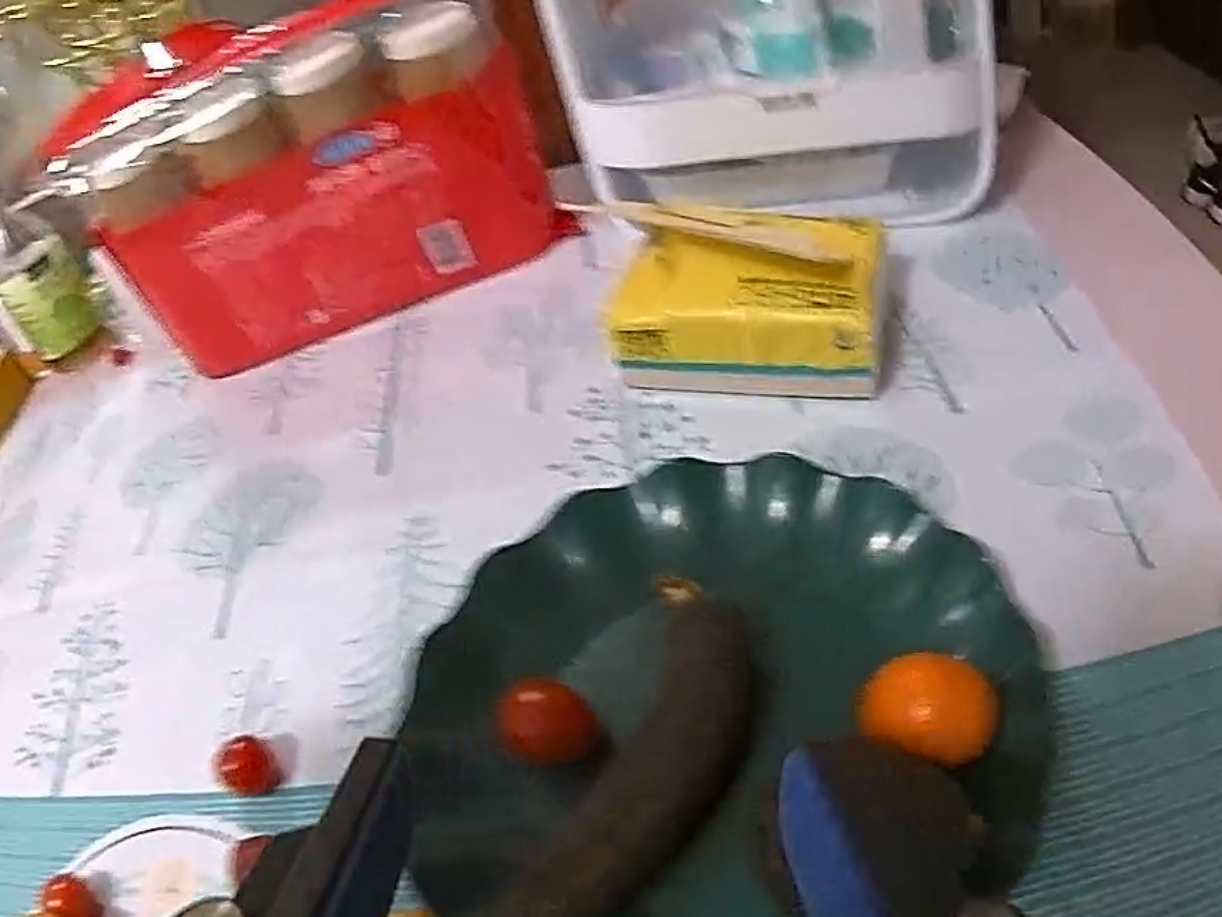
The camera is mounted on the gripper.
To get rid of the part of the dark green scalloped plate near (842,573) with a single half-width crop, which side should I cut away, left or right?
right

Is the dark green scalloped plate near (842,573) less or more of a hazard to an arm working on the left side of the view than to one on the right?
less

